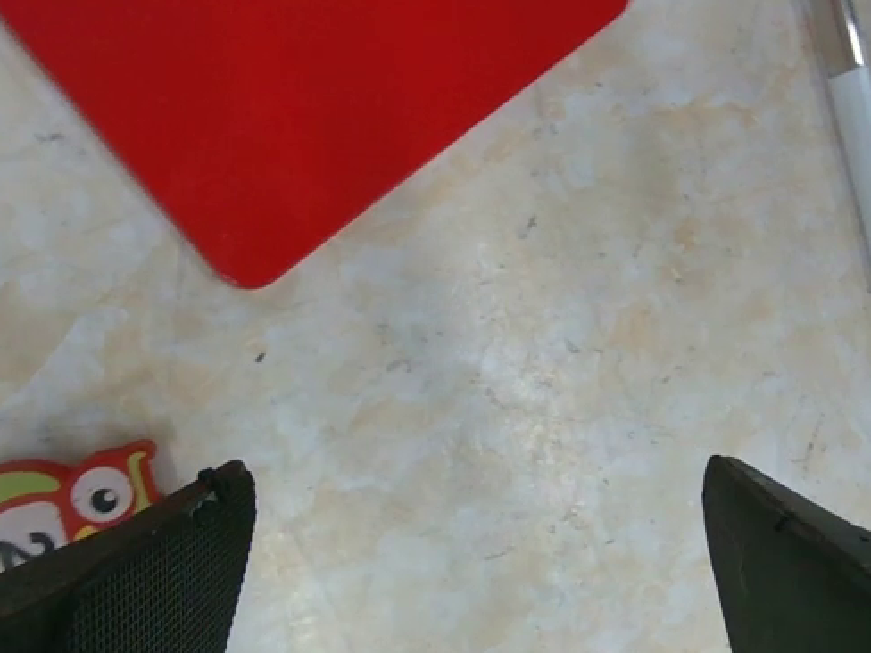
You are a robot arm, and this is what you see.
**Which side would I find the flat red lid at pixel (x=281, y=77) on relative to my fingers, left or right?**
left

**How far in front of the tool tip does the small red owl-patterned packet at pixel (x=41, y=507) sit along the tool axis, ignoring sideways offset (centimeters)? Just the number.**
4.3

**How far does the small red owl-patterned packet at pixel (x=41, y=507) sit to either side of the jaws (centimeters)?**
left by 13.8

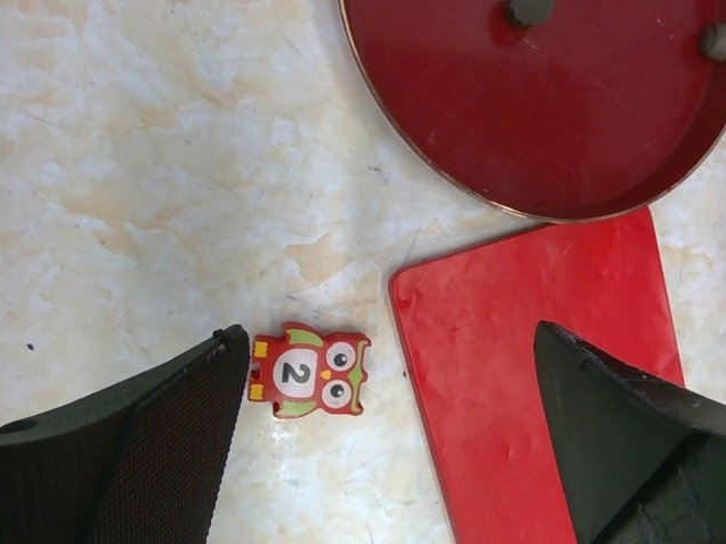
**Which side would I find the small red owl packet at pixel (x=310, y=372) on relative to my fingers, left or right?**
left

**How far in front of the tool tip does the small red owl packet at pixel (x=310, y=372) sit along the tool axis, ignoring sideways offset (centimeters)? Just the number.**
6.0

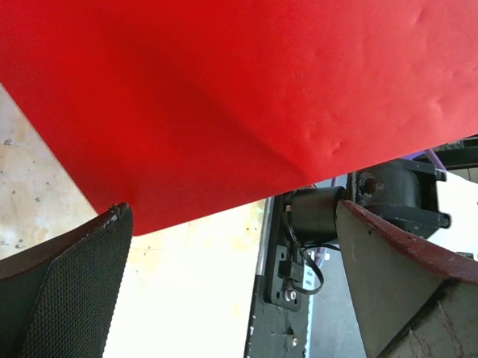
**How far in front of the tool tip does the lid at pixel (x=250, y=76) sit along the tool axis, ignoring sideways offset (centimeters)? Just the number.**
2.5

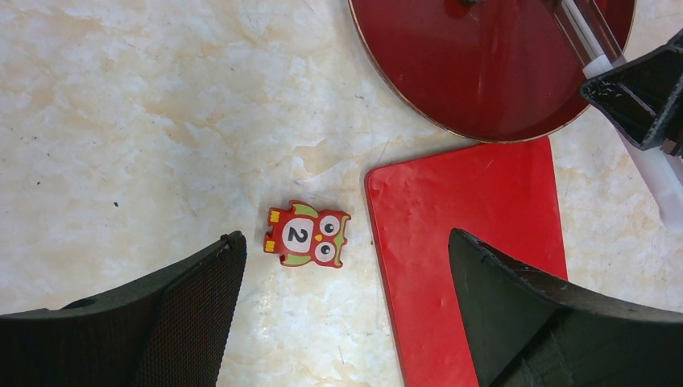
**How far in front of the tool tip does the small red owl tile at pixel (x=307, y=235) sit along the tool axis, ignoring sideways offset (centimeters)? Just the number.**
8.2

